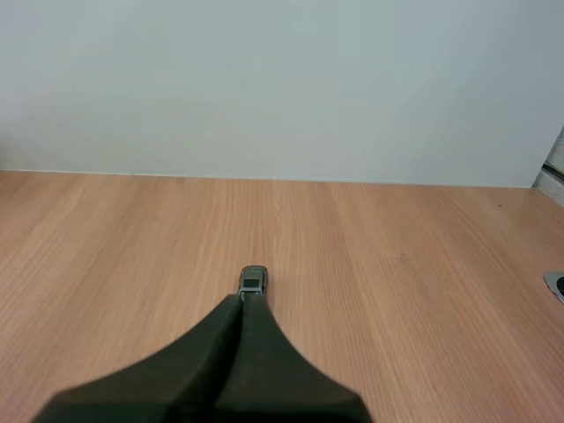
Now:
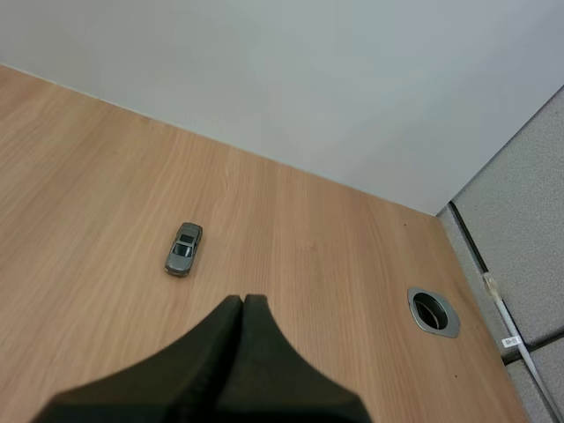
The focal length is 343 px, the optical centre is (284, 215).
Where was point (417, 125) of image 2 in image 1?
[472, 87]
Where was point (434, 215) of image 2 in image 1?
[529, 187]
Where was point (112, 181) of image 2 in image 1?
[158, 246]
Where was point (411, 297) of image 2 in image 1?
[553, 285]
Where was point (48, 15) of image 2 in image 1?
[69, 109]
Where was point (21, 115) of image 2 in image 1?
[61, 208]
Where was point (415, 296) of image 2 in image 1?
[557, 283]
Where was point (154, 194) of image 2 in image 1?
[205, 247]
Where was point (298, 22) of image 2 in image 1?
[304, 22]
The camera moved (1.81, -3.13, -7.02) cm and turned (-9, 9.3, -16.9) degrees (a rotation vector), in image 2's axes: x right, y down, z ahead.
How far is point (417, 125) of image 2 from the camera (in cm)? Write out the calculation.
In image 1: (472, 87)
Lens distortion: small
With the camera's turn undone = (472, 87) rotated by (9, -9.3, 16.9) degrees = (449, 88)
Shift in y = 88 - 125 = -37 px
Pixels from centre = 88 - 215 = -127 px
Depth = (focal length · move down - pixels from centre · move ahead) / shift = (343 · (-3.13) - (-127) · (-7.02)) / (-37) = (-1073.59 - 891.54) / (-37) = -1965.13 / (-37) = 53.1 cm
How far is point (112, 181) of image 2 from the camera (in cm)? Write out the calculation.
In image 1: (158, 246)
Lens distortion: small
With the camera's turn undone = (158, 246) rotated by (9, -9.3, 16.9) degrees = (94, 143)
Shift in y = 143 - 181 = -38 px
Pixels from centre = 143 - 215 = -72 px
Depth = (focal length · move down - pixels from centre · move ahead) / shift = (343 · (-3.13) - (-72) · (-7.02)) / (-38) = (-1073.59 - 505.44) / (-38) = -1579.03 / (-38) = 41.6 cm
